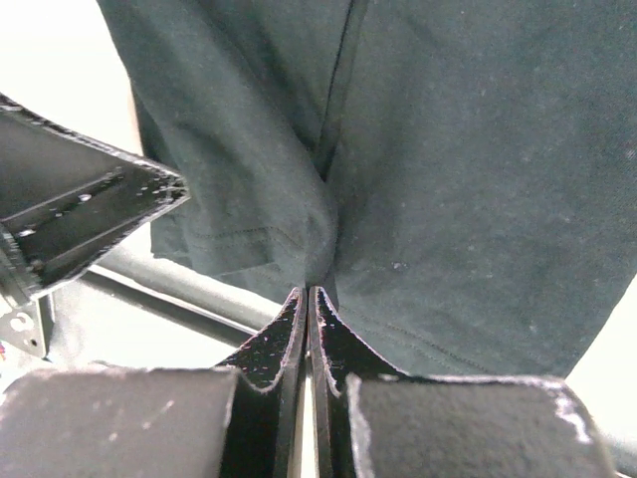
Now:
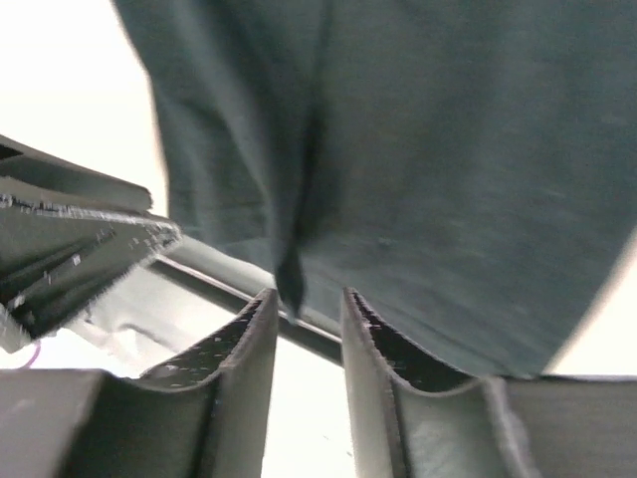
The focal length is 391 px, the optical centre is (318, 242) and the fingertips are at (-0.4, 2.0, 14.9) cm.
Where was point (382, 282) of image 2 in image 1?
[392, 306]
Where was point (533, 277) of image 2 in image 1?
[547, 298]
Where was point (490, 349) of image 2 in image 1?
[502, 368]
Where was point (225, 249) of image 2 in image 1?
[220, 278]
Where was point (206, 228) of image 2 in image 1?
[196, 255]
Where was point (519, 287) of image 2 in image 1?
[533, 308]
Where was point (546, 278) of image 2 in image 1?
[561, 299]
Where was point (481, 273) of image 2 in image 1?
[493, 295]
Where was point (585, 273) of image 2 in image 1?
[600, 293]
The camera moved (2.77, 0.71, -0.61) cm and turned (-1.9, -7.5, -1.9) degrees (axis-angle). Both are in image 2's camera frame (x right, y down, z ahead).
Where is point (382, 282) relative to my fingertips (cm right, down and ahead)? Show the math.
Match in image 1: (392, 306)
Lens distortion: small
With the camera's turn undone = (392, 306) rotated by (1.9, 7.5, 1.9) degrees = (444, 298)
Disparity in x = 444 - 382 = 62 px
Pixels from centre = 444 - 318 = 126 px
Depth = (focal length * move right - pixels from centre * move ahead) / disparity = (391 * 2.77 - 126 * (-0.61)) / 62 = (1083.07 - (-76.86)) / 62 = 1159.93 / 62 = 18.7 cm
Right of the camera = (x - centre x) * depth / focal length = (382 - 318) * 18.7 / 391 = 3.1 cm
Down from the camera = (y - centre y) * depth / focal length = (282 - 242) * 18.7 / 391 = 1.9 cm
Offset = (right, down, depth) - fingertips = (3.1, 1.9, 18.7) - (-0.4, 2.0, 14.9) = (3.5, -0.1, 3.8) cm
Between the fingers? no
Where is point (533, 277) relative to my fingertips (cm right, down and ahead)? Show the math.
Match in image 1: (547, 298)
Lens distortion: small
With the camera's turn undone = (547, 298) rotated by (1.9, 7.5, 1.9) degrees = (619, 298)
Disparity in x = 619 - 533 = 86 px
Pixels from centre = 619 - 318 = 301 px
Depth = (focal length * move right - pixels from centre * move ahead) / disparity = (391 * 2.77 - 301 * (-0.61)) / 86 = (1083.07 - (-183.61)) / 86 = 1266.68 / 86 = 14.7 cm
Right of the camera = (x - centre x) * depth / focal length = (533 - 318) * 14.7 / 391 = 8.1 cm
Down from the camera = (y - centre y) * depth / focal length = (277 - 242) * 14.7 / 391 = 1.3 cm
Offset = (right, down, depth) - fingertips = (8.1, 1.3, 14.7) - (-0.4, 2.0, 14.9) = (8.5, -0.7, -0.2) cm
Between the fingers? no
